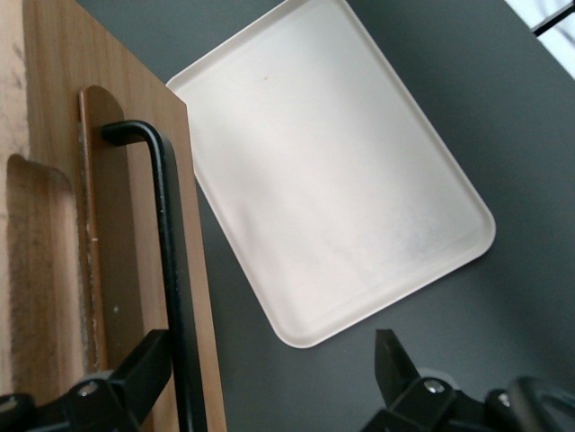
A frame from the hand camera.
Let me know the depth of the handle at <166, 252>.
The handle at <166, 252> sits about 15 cm away.
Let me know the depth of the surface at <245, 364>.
The surface at <245, 364> sits about 41 cm away.
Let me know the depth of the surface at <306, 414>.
The surface at <306, 414> sits about 39 cm away.
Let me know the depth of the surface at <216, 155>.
The surface at <216, 155> sits about 44 cm away.
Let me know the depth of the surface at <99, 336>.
The surface at <99, 336> sits about 14 cm away.
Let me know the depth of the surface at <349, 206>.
The surface at <349, 206> sits about 40 cm away.
